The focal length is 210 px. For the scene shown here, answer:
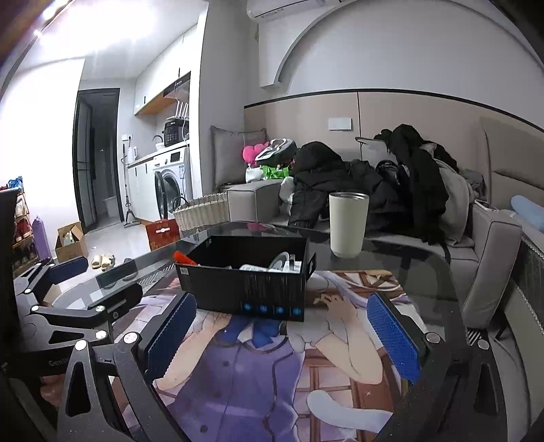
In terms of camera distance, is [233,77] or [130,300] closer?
[130,300]

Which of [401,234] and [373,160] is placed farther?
[373,160]

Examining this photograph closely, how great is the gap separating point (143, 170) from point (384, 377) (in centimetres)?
280.5

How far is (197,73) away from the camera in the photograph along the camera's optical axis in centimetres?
118.0

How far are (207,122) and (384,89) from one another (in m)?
1.348

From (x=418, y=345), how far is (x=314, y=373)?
0.157m

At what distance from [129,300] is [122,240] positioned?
2421 mm

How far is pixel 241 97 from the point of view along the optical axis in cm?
160.5

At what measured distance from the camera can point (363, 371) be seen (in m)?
0.173

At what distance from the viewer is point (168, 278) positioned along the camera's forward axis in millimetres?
358

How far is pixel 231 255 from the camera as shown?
370 mm

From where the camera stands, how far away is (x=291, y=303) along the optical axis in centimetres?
24.9

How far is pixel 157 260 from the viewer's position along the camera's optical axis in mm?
461

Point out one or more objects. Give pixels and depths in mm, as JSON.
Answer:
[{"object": "box", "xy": [245, 289], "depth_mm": 254}, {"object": "cup", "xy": [347, 224], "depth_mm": 405}]

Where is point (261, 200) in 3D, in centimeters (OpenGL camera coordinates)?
(-9.6, 17.1, -99.6)

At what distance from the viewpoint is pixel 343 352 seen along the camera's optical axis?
20.2 centimetres

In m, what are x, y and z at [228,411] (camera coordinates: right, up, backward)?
(-0.048, -0.159, -0.134)

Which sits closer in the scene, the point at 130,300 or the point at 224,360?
the point at 130,300
